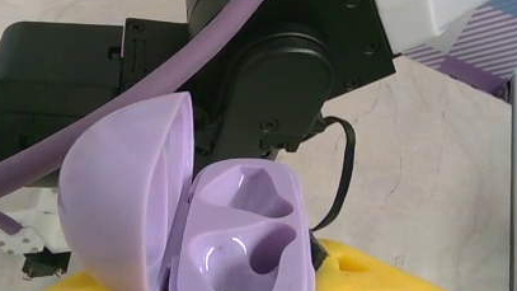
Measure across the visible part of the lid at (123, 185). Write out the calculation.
Actual size ≈ 2.8 cm
Edges: (105, 285), (139, 104)
Size in pixels = √((139 − 105)² + (285 − 104)²) = 184 px
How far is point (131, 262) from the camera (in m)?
0.06
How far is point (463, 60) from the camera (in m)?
0.70
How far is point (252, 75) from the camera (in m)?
0.15
